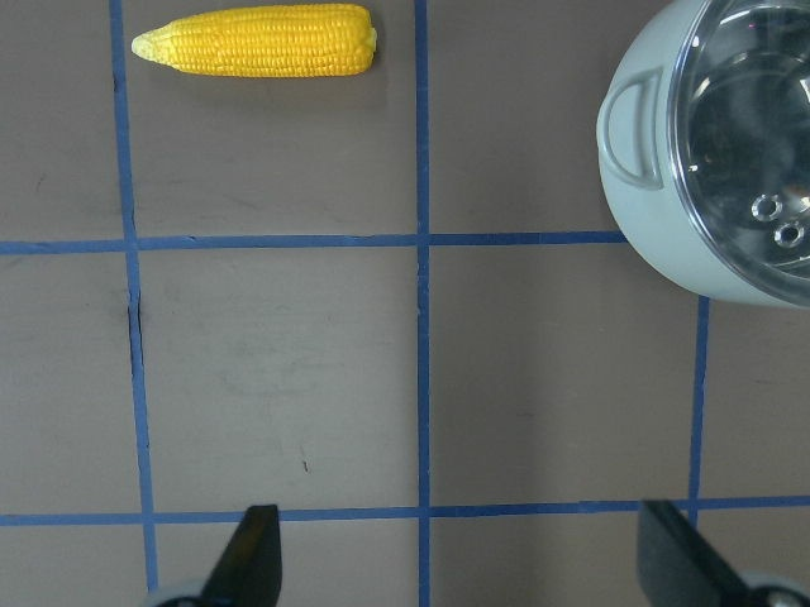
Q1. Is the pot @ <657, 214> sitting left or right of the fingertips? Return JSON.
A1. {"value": "right"}

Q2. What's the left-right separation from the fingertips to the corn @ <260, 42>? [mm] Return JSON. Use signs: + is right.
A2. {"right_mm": -120}

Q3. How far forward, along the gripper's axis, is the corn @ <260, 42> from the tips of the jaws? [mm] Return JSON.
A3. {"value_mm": 286}

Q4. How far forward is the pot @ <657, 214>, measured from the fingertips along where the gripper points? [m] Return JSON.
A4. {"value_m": 0.235}

